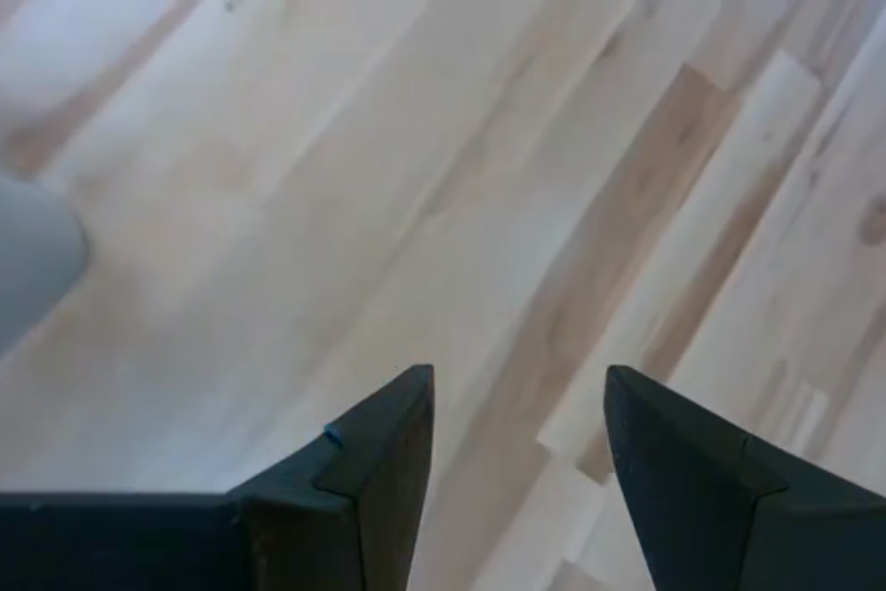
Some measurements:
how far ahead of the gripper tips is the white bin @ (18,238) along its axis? About 3.6 inches, forward only.
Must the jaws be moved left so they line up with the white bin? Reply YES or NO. YES.
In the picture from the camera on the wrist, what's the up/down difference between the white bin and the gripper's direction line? Moving 0.4 inches up aligns it.
